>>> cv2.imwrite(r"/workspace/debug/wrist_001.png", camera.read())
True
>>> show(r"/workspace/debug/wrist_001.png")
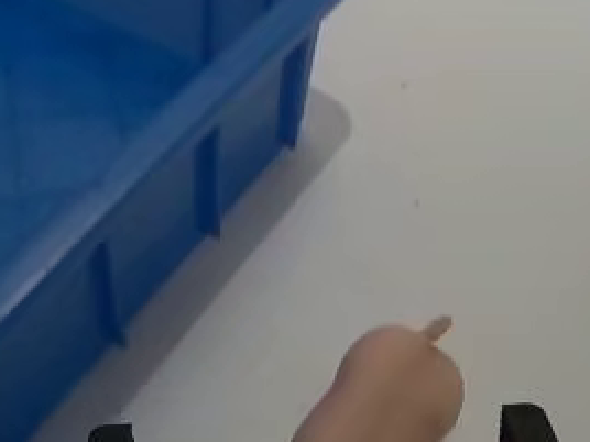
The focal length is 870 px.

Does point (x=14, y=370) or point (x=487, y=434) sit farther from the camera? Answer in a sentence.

Comparing point (x=487, y=434) and point (x=14, y=370), the more distant object is point (x=487, y=434).

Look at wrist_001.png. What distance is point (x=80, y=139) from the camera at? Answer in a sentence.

The distance between the camera and point (x=80, y=139) comes out to 0.288 meters.

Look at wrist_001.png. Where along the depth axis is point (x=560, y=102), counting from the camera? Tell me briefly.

Measured from the camera, point (x=560, y=102) is 0.330 meters away.

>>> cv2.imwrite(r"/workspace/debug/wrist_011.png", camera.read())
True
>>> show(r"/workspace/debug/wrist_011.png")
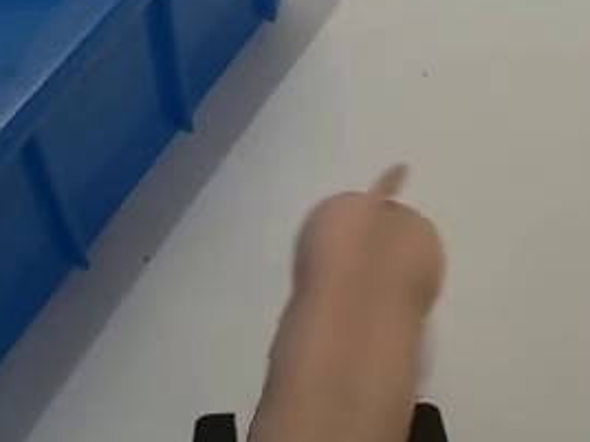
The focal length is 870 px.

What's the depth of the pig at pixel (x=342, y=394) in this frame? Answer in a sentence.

The range from the camera to the pig at pixel (x=342, y=394) is 0.155 meters.

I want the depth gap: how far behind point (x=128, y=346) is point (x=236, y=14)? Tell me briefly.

The extra depth of point (x=236, y=14) over point (x=128, y=346) is 0.033 meters.

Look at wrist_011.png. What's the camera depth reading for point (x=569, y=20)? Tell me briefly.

The range from the camera to point (x=569, y=20) is 0.262 meters.

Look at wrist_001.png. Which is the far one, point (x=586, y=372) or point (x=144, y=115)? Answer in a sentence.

Checking point (x=586, y=372) against point (x=144, y=115), the farther from the camera turns out to be point (x=144, y=115).

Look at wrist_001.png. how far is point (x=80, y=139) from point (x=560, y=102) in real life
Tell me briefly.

distance from point (x=560, y=102) to point (x=80, y=139) is roughly 0.179 meters

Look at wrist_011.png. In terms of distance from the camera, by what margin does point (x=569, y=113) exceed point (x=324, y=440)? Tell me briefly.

The extra depth of point (x=569, y=113) over point (x=324, y=440) is 0.092 meters.

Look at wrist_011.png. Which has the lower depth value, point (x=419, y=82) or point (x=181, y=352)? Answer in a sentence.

From the camera's viewpoint, the closer of point (x=419, y=82) and point (x=181, y=352) is point (x=181, y=352).

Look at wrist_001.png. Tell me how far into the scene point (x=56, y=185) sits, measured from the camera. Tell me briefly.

The photo places point (x=56, y=185) at a depth of 0.275 meters.

